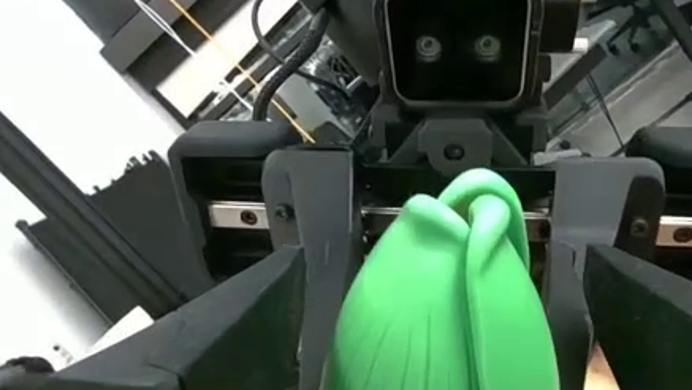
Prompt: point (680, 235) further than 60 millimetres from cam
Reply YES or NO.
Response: YES

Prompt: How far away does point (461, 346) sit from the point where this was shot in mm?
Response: 79 millimetres

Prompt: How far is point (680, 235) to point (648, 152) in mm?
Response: 25 millimetres

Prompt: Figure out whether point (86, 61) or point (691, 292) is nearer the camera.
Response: Point (691, 292)

